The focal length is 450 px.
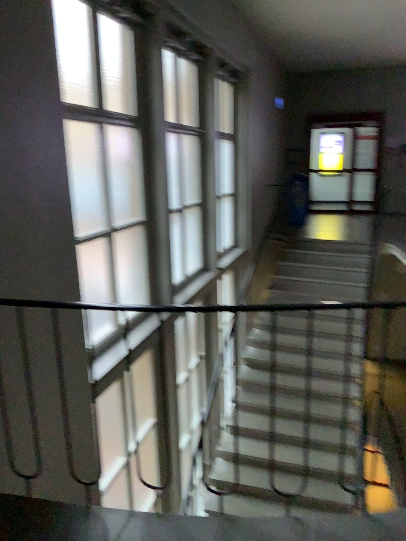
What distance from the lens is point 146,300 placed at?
175 inches

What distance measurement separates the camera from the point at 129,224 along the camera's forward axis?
422 centimetres

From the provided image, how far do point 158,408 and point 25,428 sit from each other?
2.34 metres

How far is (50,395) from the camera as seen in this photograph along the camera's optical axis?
8.27ft

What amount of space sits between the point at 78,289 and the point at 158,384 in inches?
75.7

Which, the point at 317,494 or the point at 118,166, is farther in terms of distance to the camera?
the point at 118,166

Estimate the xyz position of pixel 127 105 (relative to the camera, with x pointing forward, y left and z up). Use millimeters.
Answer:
(3801, 635, 1342)

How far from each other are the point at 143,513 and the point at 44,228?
4.83 ft

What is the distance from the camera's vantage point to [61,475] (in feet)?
8.77

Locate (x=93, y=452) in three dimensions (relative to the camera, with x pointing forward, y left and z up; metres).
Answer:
(3.01, 0.73, -1.26)

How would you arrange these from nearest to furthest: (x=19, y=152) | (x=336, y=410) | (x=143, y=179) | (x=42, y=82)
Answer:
(x=336, y=410) < (x=19, y=152) < (x=42, y=82) < (x=143, y=179)

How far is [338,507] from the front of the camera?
73.1 inches

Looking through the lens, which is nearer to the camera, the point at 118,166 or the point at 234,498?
the point at 234,498

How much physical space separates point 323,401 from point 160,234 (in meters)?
2.74

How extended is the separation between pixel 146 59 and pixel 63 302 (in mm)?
2719

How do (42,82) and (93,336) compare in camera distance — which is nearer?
(42,82)

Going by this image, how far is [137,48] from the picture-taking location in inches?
151

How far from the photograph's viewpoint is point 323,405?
1.80m

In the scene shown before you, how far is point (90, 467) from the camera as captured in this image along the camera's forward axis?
2.99 m

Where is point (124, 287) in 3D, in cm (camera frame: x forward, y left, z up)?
(436, 75, -22)

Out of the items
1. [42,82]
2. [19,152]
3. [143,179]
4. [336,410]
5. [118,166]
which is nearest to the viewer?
[336,410]

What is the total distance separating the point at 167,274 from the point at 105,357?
1.17 m

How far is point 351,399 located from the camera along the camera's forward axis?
177 centimetres
